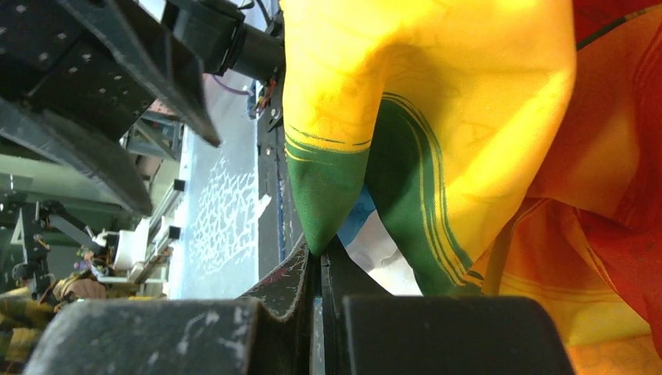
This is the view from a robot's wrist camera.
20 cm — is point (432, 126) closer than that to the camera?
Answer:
yes
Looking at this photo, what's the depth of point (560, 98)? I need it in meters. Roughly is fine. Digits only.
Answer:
0.09
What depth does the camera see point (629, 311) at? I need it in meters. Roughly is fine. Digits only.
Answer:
0.13
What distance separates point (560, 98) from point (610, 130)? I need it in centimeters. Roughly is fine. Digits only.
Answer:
3
